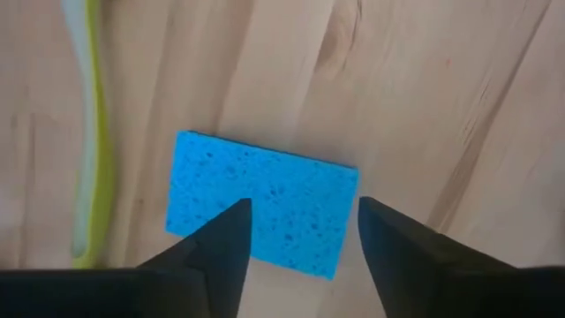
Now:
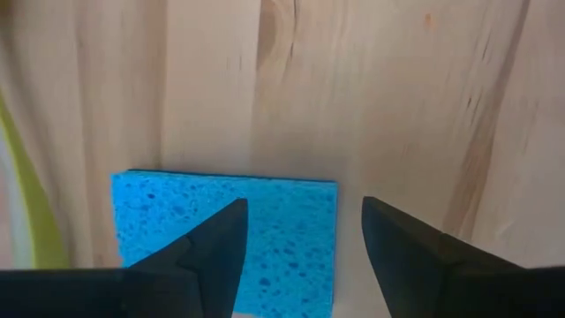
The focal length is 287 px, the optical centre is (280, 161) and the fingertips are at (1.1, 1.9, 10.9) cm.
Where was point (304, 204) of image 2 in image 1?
[333, 180]
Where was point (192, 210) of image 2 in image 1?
[241, 171]
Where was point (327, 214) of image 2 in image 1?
[349, 191]
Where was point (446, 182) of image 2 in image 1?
[438, 182]
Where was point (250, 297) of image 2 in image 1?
[273, 248]
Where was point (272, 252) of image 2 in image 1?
[300, 213]
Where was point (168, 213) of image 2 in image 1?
[221, 170]
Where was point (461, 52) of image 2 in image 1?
[467, 89]
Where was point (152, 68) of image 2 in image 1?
[228, 52]
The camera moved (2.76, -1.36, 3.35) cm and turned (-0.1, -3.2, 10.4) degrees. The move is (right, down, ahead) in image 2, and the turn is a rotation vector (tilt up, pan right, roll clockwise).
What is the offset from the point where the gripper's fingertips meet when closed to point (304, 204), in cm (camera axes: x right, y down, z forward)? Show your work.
In image 1: (333, 180)
Lens distortion: small
With the camera's turn undone = (333, 180) rotated by (0.1, 3.2, -10.4) degrees = (352, 168)
Shift in x = 352 - 304 = 48 px
Pixels from centre = 352 - 280 = 72 px
Depth = (focal length × move right - pixels from centre × move ahead) / shift = (287 × 2.76 - 72 × 3.35) / 48 = (792.12 - 241.2) / 48 = 550.92 / 48 = 11.5 cm
Right of the camera = (x - centre x) × depth / focal length = (304 - 280) × 11.5 / 287 = 1.0 cm
Down from the camera = (y - centre y) × depth / focal length = (204 - 161) × 11.5 / 287 = 1.7 cm
Offset = (right, down, depth) - fingertips = (1.0, 1.7, 11.5) - (1.1, 1.9, 10.9) = (-0.1, -0.2, 0.6) cm
Between the fingers? maybe
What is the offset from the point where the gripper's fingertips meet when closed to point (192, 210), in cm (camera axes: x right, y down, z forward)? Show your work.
In image 1: (241, 171)
Lens distortion: small
With the camera's turn undone = (241, 171) rotated by (0.1, 3.2, -10.4) degrees = (260, 176)
Shift in x = 260 - 192 = 68 px
Pixels from centre = 260 - 280 = -20 px
Depth = (focal length × move right - pixels from centre × move ahead) / shift = (287 × 2.76 - (-20) × 3.35) / 68 = (792.12 - (-67)) / 68 = 859.12 / 68 = 12.6 cm
Right of the camera = (x - centre x) × depth / focal length = (192 - 280) × 12.6 / 287 = -3.9 cm
Down from the camera = (y - centre y) × depth / focal length = (210 - 161) × 12.6 / 287 = 2.2 cm
Offset = (right, down, depth) - fingertips = (-3.9, 2.2, 12.6) - (1.1, 1.9, 10.9) = (-5.0, 0.3, 1.7) cm
Between the fingers? maybe
